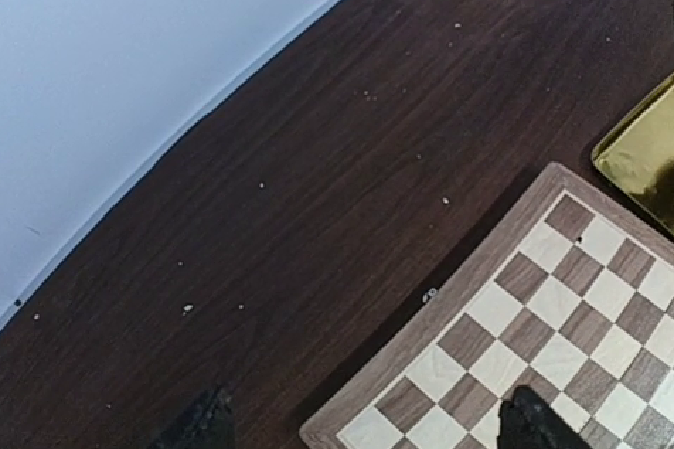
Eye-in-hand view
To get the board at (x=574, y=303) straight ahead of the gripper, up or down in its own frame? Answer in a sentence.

In gripper coordinates, pointing straight at the board at (x=574, y=303) requires the gripper to move down.

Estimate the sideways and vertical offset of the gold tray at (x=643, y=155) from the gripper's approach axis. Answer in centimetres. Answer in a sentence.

Go 24.9 centimeters to the right and 6.1 centimeters down.

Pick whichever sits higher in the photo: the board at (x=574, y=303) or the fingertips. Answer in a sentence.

The board at (x=574, y=303) is higher in the photo.

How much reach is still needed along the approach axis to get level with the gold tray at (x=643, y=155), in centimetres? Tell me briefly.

29.0 centimeters from the fingertips.

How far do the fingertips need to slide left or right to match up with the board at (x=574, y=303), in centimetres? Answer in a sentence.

That's 14.7 centimeters to the right.

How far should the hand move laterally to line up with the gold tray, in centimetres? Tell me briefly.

24.9 centimeters to the right, more or less.

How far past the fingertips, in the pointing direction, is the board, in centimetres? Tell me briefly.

17.8 centimeters from the fingertips.

